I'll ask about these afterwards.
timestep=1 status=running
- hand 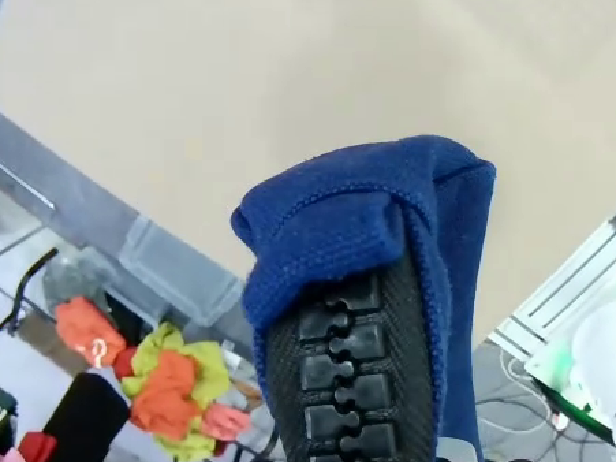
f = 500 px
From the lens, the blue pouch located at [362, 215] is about 77 mm away.
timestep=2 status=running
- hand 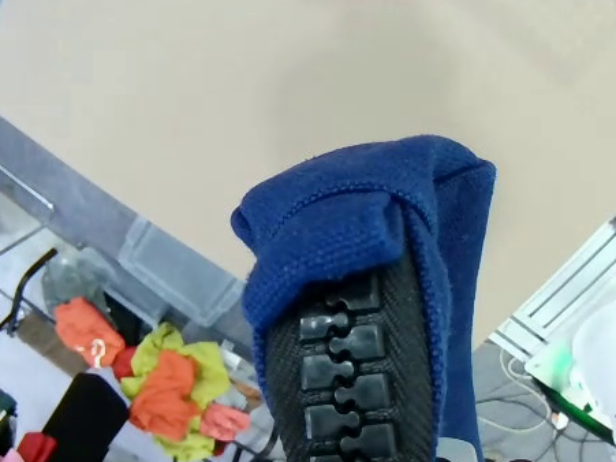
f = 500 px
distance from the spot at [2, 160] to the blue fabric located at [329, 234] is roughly 1829 mm
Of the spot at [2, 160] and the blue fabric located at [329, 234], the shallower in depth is the blue fabric located at [329, 234].
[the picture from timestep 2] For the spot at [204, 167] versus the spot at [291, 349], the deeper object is the spot at [204, 167].
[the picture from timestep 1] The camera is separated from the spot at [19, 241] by 1596 mm.
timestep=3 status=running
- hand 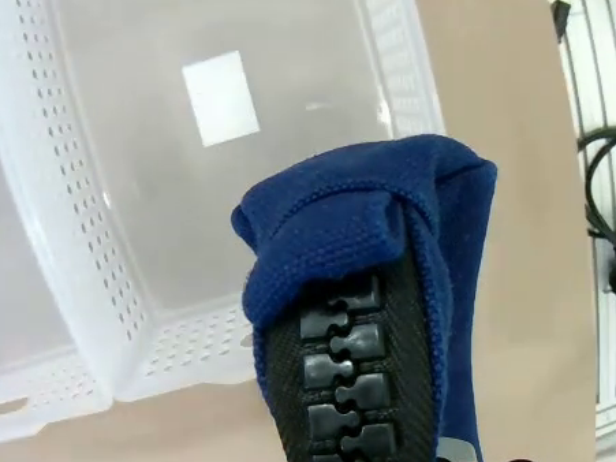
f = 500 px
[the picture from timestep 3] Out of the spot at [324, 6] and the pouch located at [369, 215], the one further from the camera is the spot at [324, 6].
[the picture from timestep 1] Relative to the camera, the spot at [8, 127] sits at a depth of 1466 mm.
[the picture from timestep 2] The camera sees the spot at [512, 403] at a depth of 1549 mm.
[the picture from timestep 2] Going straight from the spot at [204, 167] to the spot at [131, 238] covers 1209 mm.
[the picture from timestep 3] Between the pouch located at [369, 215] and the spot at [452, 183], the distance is 57 mm.
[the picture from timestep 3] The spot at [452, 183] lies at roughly 122 mm from the camera.
